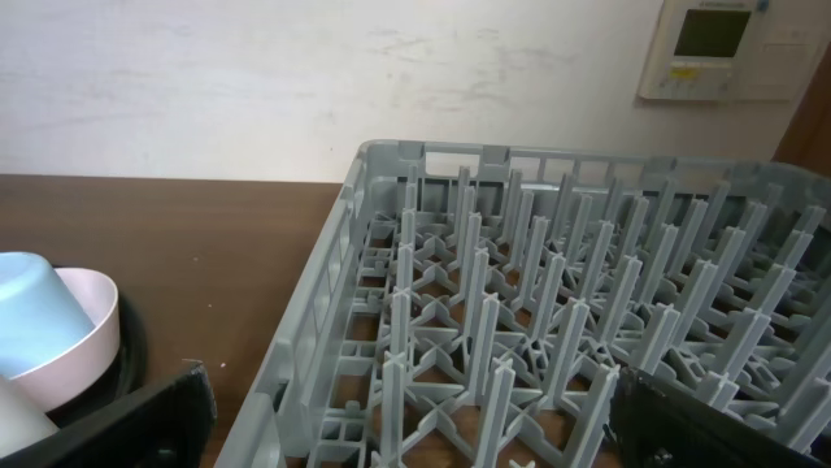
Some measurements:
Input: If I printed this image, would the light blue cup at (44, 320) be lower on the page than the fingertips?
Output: No.
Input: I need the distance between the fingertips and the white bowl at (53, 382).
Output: 285 millimetres.
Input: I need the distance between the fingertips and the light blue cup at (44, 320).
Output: 283 millimetres.
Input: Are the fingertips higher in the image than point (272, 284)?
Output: No.
